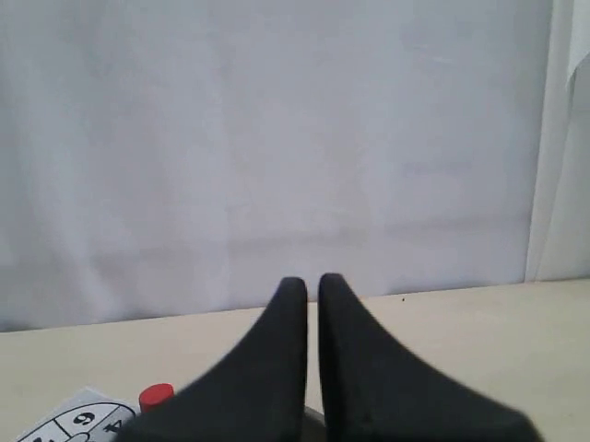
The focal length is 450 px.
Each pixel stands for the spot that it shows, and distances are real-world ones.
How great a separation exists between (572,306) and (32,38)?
0.844 metres

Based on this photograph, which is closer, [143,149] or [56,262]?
[143,149]

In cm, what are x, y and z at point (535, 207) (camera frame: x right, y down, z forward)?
(36.7, 0.7, 69.9)

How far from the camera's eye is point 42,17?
2.060 ft

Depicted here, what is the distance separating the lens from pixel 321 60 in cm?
64.4

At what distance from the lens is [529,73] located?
650mm

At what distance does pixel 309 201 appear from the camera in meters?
0.704

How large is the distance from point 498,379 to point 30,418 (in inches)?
21.03

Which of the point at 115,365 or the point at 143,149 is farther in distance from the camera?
the point at 143,149

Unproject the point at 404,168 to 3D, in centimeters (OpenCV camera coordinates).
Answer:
(16.7, -5.2, 68.9)

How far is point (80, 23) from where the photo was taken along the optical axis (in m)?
0.630

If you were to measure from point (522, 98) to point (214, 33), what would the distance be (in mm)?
447

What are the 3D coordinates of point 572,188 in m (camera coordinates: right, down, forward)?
(0.418, -0.022, 0.689)

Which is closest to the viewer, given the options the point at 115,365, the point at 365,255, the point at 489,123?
the point at 115,365

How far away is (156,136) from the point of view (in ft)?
2.214

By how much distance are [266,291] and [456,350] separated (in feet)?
0.996

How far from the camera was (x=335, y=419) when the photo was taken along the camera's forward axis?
84 millimetres

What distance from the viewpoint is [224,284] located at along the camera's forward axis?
0.741 meters

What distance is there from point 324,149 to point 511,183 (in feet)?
0.944

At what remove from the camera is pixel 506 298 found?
69.1 cm

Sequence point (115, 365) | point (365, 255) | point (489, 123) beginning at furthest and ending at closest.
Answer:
point (365, 255) > point (489, 123) > point (115, 365)

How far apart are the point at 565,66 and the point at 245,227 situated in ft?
1.692
